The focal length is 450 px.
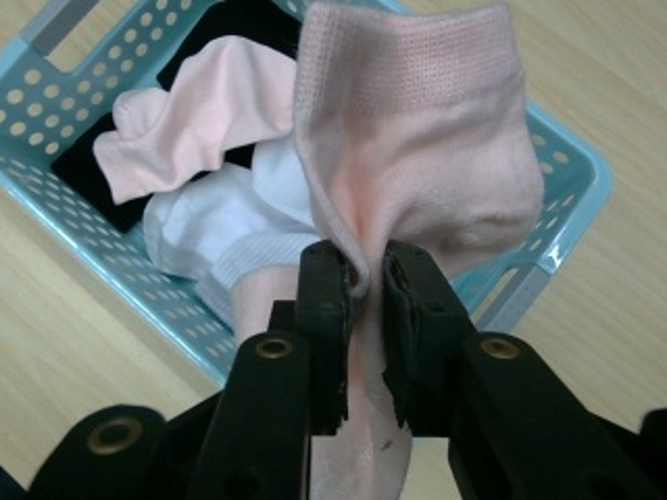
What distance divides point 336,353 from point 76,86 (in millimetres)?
288

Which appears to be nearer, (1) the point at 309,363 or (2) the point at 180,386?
(1) the point at 309,363

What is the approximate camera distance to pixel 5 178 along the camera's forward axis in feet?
0.760

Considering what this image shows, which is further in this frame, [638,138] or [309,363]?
[638,138]

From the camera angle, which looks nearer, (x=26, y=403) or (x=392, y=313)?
(x=392, y=313)

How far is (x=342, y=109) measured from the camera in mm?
95

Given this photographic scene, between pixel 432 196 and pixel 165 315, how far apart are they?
171mm

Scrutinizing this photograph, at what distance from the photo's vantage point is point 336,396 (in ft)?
0.254

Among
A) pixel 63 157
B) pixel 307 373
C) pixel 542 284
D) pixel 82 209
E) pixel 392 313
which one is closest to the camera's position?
pixel 307 373

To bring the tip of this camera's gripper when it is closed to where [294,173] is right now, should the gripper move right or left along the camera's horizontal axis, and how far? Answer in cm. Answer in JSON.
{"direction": "left", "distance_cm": 3.0}

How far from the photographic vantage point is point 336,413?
0.078 metres

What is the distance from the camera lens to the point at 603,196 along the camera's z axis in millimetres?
228

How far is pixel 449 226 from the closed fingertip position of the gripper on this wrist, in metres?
0.026

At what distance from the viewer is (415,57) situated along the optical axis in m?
0.095

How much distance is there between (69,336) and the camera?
0.994ft

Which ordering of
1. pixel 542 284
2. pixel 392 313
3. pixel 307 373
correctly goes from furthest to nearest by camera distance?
1. pixel 542 284
2. pixel 392 313
3. pixel 307 373

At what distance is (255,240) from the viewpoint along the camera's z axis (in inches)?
11.35

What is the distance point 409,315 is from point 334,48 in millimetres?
52

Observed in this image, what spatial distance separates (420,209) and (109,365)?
10.71 inches

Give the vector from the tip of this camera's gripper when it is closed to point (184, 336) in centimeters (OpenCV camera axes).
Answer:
(-8.1, 3.7, 11.3)

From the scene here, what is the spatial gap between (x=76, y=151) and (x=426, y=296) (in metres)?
0.309

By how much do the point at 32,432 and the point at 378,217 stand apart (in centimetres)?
31.3

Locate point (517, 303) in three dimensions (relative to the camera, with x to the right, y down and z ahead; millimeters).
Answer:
(89, 26, 221)

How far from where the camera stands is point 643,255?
0.308 m

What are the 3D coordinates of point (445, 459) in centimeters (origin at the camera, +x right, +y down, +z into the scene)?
(7.1, 13.5, 29.2)

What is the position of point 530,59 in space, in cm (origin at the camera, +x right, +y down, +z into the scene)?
(14.0, -13.6, 32.4)

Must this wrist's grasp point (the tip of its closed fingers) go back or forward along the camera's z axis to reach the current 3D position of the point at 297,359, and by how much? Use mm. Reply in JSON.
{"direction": "back", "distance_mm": 45}
